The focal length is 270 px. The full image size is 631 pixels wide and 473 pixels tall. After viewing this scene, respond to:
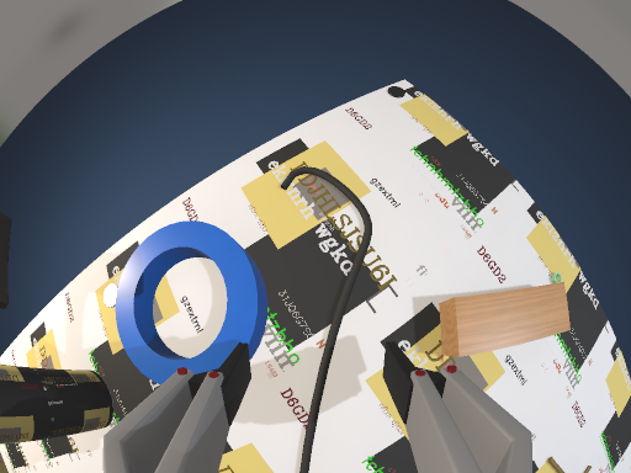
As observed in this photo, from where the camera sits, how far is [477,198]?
0.192 meters

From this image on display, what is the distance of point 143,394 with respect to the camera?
0.153 meters

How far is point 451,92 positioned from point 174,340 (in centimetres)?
160.9

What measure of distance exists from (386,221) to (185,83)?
1839mm

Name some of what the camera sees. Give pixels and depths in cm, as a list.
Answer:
- block (502,319): 13.2 cm
- coin (110,296): 18.3 cm

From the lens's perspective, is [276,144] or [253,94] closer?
[276,144]

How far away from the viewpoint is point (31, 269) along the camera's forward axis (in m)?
1.034

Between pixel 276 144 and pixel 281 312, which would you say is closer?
pixel 281 312

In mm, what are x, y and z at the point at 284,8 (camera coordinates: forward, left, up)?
(1804, 282, 2055)

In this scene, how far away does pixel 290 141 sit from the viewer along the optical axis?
0.226 meters

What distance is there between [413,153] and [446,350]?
0.157 meters

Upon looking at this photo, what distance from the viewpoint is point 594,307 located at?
0.472 feet

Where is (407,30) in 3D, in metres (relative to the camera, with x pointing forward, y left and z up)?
(1.517, -0.684, 1.537)

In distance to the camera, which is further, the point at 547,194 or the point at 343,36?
the point at 343,36

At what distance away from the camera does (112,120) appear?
4.639 feet

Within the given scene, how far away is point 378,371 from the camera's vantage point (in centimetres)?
15.3

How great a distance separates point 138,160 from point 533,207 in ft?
5.212

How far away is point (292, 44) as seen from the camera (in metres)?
1.485
